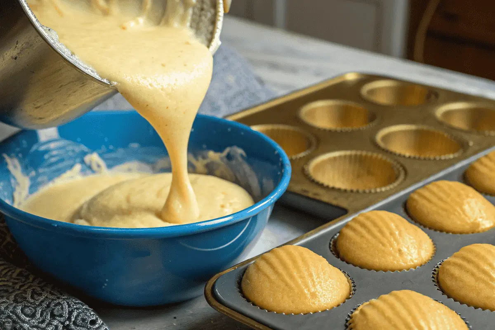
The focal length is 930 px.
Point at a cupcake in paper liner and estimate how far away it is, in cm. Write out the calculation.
Location: (295, 282)
Endpoints: (242, 278), (352, 286)
Span in pixels = √((352 − 242)² + (286 − 278)²) = 110 px
Real span ≈ 6.3 cm
Depth = focal length × real span / span in pixels = 930 × 6.3 / 110 = 53.3 cm
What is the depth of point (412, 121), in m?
0.788
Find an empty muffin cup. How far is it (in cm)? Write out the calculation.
Location: (354, 171)
Endpoints: (304, 168), (404, 174)
Span in pixels = √((404 − 304)² + (174 − 168)²) = 100 px
Real span ≈ 8.0 cm
Depth = focal length × real span / span in pixels = 930 × 8.0 / 100 = 74.4 cm
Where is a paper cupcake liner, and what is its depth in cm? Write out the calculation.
Location: (255, 305)
Endpoints: (245, 300), (354, 293)
Span in pixels = √((354 − 245)² + (300 − 293)²) = 109 px
Real span ≈ 6.5 cm
Depth = focal length × real span / span in pixels = 930 × 6.5 / 109 = 55.5 cm
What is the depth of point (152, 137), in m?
0.692
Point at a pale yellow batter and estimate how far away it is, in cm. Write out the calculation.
Location: (131, 199)
Endpoints: (20, 206), (250, 196)
Span in pixels = √((250 − 20)² + (206 − 196)²) = 230 px
Real span ≈ 15.3 cm
Depth = focal length × real span / span in pixels = 930 × 15.3 / 230 = 61.9 cm
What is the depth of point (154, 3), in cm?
61.1
